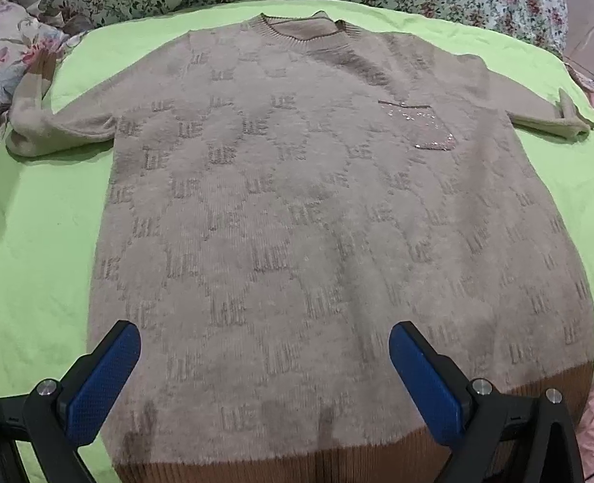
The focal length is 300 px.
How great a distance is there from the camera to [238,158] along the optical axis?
26.1cm

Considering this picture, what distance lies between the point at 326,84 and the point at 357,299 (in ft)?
0.81

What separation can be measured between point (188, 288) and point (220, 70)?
26.7 centimetres

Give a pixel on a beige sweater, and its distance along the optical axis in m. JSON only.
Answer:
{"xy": [319, 226], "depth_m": 0.234}

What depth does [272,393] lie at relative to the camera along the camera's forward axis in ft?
0.57

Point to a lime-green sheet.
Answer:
(4, 279)

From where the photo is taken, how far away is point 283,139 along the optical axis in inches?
10.88

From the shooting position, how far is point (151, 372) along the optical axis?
16.8 centimetres

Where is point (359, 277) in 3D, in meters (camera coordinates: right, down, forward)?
(0.046, 0.026, 0.215)

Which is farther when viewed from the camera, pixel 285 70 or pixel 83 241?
pixel 285 70

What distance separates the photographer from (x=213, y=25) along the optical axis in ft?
1.20

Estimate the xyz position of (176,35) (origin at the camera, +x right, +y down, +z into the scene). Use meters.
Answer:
(-0.181, -0.327, 0.361)

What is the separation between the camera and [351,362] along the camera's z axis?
0.19m

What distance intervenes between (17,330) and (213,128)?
0.27 meters

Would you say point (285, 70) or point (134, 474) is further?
point (285, 70)

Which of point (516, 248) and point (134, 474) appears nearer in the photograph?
point (134, 474)

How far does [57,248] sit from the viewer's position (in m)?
0.21

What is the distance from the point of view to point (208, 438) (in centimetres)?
15.3

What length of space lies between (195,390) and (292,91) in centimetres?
30.2
